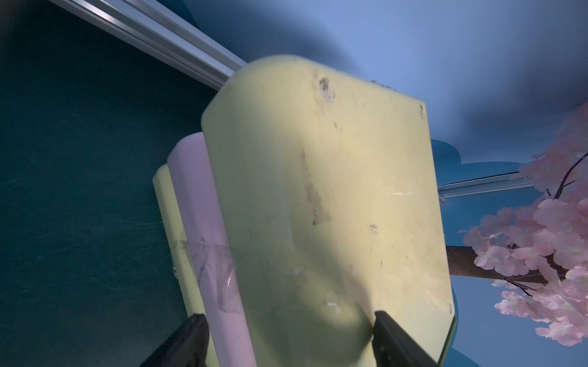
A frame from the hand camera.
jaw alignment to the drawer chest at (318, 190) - 1.1 centimetres to the right, 5.0 centimetres up.
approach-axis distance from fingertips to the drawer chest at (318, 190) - 1.1 centimetres.
